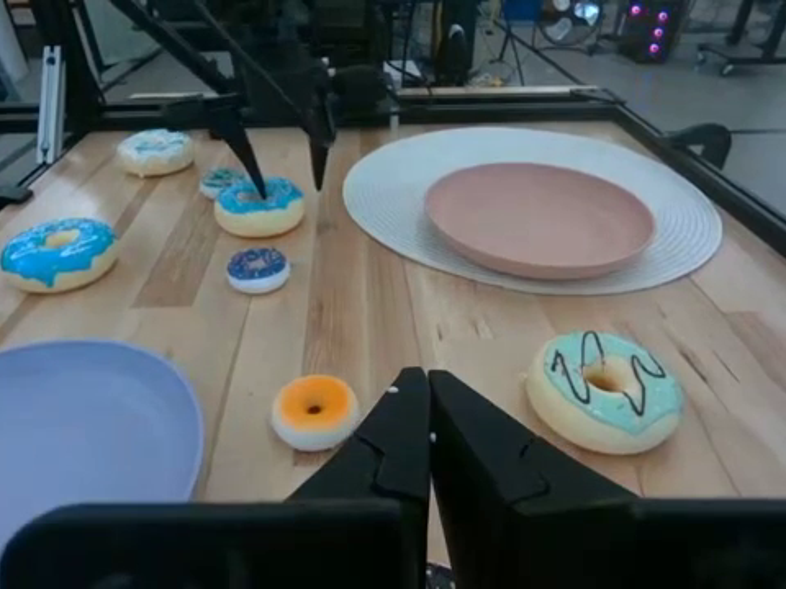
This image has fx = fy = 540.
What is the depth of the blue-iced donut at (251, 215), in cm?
47.5
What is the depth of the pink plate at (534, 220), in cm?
44.4
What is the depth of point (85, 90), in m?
0.69
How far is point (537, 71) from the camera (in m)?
3.48
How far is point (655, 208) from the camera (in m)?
0.51
